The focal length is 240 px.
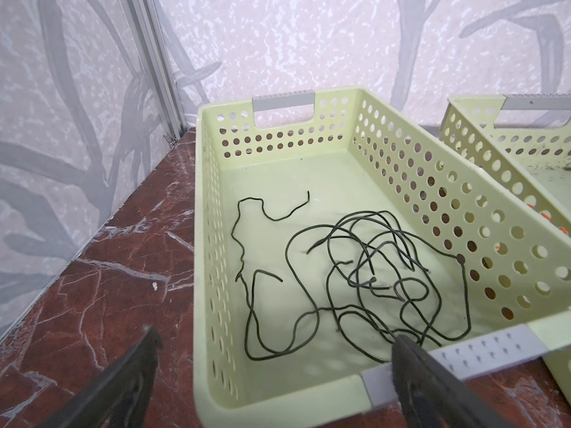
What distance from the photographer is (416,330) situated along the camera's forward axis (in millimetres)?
184

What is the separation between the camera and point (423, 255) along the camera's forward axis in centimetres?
23.6

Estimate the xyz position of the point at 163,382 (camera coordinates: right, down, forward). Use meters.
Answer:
(-0.086, 0.110, 0.165)

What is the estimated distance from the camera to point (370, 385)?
94 mm

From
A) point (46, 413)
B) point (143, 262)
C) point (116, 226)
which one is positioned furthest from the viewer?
point (116, 226)

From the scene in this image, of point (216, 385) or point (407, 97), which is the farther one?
point (407, 97)

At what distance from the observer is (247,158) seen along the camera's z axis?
331 millimetres

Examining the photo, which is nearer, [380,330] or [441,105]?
[380,330]

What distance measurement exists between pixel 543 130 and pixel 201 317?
1.382 feet

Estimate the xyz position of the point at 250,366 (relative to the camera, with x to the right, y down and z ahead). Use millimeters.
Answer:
(-26, 103, 172)

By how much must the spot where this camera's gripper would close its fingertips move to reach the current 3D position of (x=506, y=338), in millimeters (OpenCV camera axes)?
(98, -2, 12)

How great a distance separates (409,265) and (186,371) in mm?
202

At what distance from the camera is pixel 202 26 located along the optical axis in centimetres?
36.0

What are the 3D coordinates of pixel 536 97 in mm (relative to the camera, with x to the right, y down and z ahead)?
(280, -122, 282)

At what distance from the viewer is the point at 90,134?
30.4cm

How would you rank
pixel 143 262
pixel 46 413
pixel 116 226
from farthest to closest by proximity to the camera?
pixel 116 226 → pixel 143 262 → pixel 46 413

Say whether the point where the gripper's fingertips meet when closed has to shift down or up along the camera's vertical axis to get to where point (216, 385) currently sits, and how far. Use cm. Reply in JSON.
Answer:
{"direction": "down", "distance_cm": 2.0}

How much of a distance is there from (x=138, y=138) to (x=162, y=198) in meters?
0.160

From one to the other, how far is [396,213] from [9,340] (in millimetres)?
369

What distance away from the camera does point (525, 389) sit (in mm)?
164

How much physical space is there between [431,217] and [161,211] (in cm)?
28.9

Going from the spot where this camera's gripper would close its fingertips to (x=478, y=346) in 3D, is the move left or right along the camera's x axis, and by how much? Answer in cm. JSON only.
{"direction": "right", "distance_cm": 8.4}

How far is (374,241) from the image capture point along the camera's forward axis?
0.809 feet

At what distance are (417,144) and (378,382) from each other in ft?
0.693

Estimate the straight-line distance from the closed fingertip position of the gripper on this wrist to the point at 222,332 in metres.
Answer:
0.058

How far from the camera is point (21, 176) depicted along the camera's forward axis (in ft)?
0.770

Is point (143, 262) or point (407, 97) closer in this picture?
point (143, 262)
